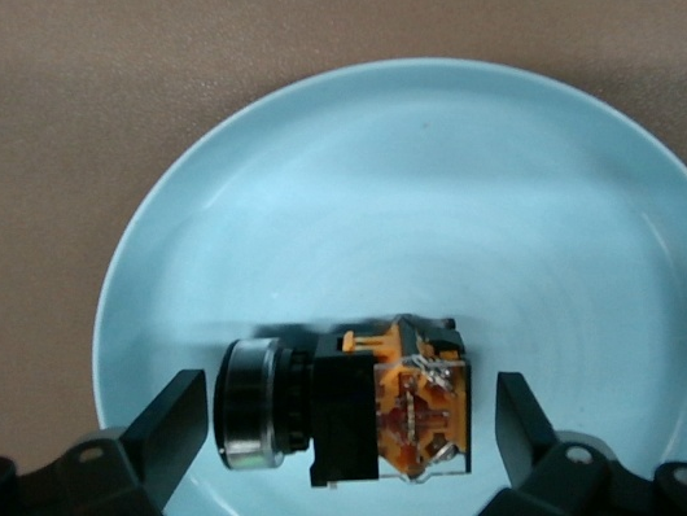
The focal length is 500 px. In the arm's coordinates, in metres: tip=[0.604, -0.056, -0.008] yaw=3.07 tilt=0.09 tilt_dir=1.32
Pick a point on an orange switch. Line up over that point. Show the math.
Orange switch: at (385, 401)
Where the gripper would land: (351, 400)
Offset right in the image ≈ 0.012 m
Offset up in the image ≈ 0.019 m
Image right, in the arm's axes = (cos(yaw), sin(yaw)) = (cos(3.07), sin(3.07)) = (-0.997, 0.072)
Image up, in the arm's axes = (-sin(yaw), cos(yaw)) = (-0.072, -0.997)
Move = offset right × image right + offset up × image up = 0.012 × (-0.997, 0.072) + 0.019 × (-0.072, -0.997) = (-0.013, -0.018) m
Goal = tip + move = (0.604, -0.056) + (-0.013, -0.018) = (0.591, -0.074) m
Length of the move = √((-0.013)² + (-0.018)²) = 0.022 m
Lined up before the move (within 0.02 m)? 0.022 ≥ 0.02, so no
